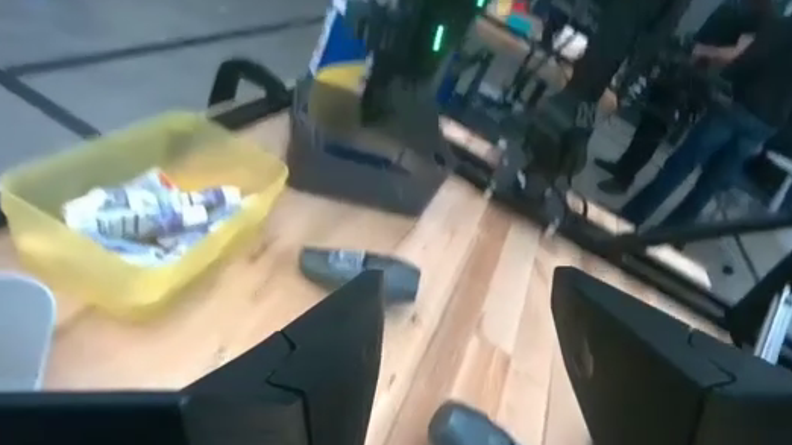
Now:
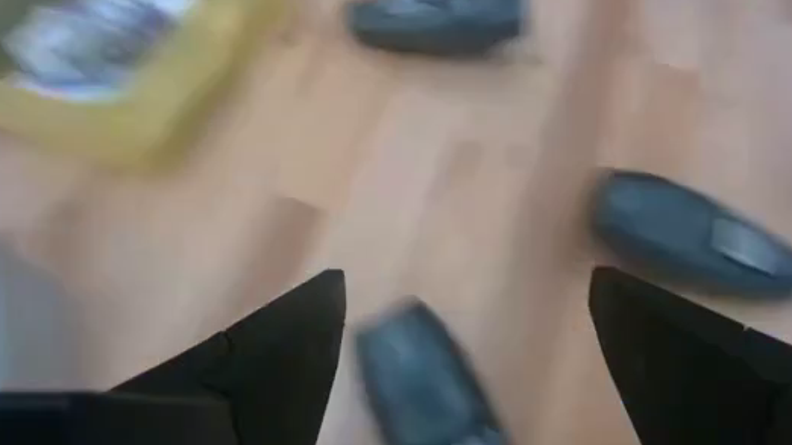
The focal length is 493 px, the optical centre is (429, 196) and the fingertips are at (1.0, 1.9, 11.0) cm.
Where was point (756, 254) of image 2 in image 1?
out of view
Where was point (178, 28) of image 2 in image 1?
[192, 232]
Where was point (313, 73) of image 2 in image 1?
[264, 287]
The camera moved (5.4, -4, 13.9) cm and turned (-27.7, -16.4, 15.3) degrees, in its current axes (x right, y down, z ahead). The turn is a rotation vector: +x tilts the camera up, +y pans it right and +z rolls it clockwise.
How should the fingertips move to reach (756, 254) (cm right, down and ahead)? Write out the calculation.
In image 1: out of view, so can't triangulate
Estimated depth ≈ 22.1 cm
Right of the camera = (x − centre x) × depth ÷ focal length = (756 − 429) × 22.1 ÷ 493 = 14.7 cm
Down from the camera = (y − centre y) × depth ÷ focal length = (254 − 196) × 22.1 ÷ 493 = 2.6 cm
From the fingertips = (right, down, depth) − fingertips = (14.7, 2.6, 22.1) − (1.0, 1.9, 11.0) = (13.7, 0.7, 11.1) cm
Between the fingers? no
